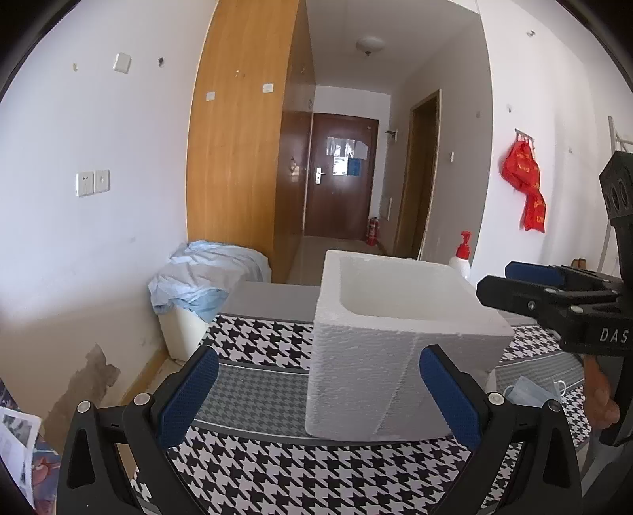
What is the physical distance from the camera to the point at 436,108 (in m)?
1.667

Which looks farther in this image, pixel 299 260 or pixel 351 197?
pixel 351 197

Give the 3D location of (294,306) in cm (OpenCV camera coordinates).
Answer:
(-5.0, 6.2, 49.8)

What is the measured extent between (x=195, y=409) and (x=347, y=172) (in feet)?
12.867

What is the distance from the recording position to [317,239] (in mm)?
3825

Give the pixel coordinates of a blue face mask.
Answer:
(530,392)

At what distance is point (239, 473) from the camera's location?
0.176 m

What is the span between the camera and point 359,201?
12.326ft

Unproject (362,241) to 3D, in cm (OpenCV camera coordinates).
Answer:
(73.1, -57.9, 398.6)

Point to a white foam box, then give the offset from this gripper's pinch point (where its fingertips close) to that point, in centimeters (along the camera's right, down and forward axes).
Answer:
(396,345), offset (5.7, 1.5, 3.5)

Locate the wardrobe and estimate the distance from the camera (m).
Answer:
(237,159), 1.246 m

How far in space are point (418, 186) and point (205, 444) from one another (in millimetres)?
2974

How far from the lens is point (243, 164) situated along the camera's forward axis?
1258mm

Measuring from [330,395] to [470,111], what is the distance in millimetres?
1953

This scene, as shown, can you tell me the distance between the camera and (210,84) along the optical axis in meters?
1.035

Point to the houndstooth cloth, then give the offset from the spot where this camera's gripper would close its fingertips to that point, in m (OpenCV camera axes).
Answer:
[277, 475], offset (-0.041, 0.166, 0.051)

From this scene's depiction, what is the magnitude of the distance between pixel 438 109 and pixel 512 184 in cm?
109.8

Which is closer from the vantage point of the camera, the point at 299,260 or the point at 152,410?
the point at 152,410

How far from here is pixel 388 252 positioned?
3225 mm

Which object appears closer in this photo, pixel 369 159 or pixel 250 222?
pixel 250 222

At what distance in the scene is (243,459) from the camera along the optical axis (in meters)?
0.192
